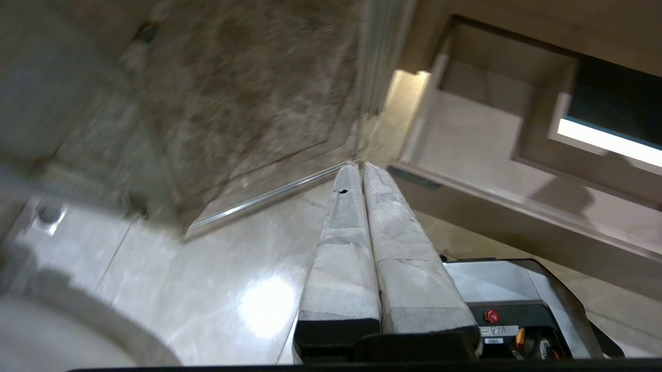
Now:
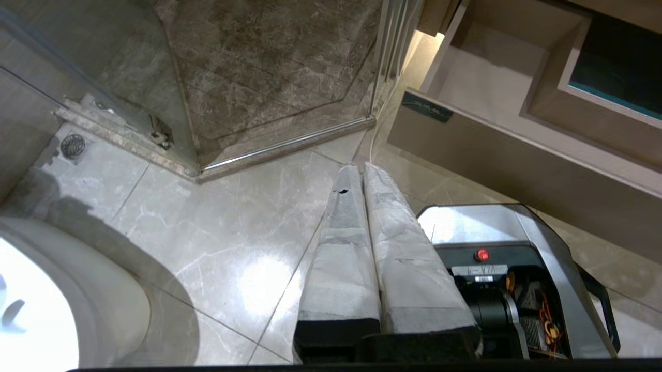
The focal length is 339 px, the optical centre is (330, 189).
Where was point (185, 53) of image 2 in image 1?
[159, 102]
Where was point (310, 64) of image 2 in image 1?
[289, 105]
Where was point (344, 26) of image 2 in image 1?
[322, 61]
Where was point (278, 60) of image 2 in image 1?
[256, 103]
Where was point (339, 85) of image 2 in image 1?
[322, 125]
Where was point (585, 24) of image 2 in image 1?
[573, 65]
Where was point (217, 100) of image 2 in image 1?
[196, 152]
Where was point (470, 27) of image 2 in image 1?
[453, 65]
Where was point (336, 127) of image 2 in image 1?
[322, 172]
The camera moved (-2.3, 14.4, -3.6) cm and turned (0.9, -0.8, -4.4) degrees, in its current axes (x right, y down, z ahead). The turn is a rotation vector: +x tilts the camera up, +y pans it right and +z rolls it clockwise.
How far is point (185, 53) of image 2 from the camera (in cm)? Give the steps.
In image 1: (159, 102)
Lens distortion: small
Without the rotation = (159, 102) rotated by (-0.9, 0.8, 4.4) degrees = (172, 96)
Parallax in y = 96 - 53 = 43 px
Pixels from centre = 96 - 189 = -93 px
Depth = (focal length × move down - pixels from centre × move ahead) / parallax = (339 × 14.4 - (-93) × (-3.6)) / 43 = (4881.6 - 334.8) / 43 = 4546.8 / 43 = 105.7 cm
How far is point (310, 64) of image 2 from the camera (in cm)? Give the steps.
In image 1: (289, 105)
Lens distortion: small
Without the rotation = (289, 105) rotated by (-0.9, 0.8, 4.4) degrees = (300, 108)
Parallax in y = 108 - 64 = 44 px
Pixels from centre = 108 - 189 = -81 px
Depth = (focal length × move down - pixels from centre × move ahead) / parallax = (339 × 14.4 - (-81) × (-3.6)) / 44 = (4881.6 - 291.6) / 44 = 4590 / 44 = 104.3 cm
